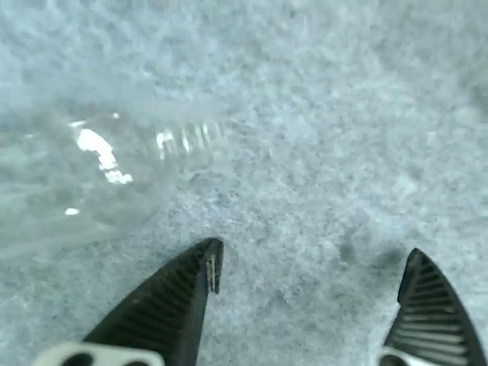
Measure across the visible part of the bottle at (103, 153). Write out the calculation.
True size ≈ 4.2 cm
Edge pixels: (95, 107), (118, 235)
Size in the image = √((118 − 95)² + (235 − 107)²) = 130 px
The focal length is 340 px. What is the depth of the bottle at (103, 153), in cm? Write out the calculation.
Distance from the camera = focal length × true size ÷ size in the image = 340 × 4.2 ÷ 130 = 11.0 cm
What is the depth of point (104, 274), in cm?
12.2
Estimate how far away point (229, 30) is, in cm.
9.6
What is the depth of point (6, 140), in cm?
10.6
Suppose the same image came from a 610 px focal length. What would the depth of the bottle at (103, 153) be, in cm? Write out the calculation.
Distance from the camera = focal length × true size ÷ size in the image = 610 × 4.2 ÷ 130 = 19.7 cm
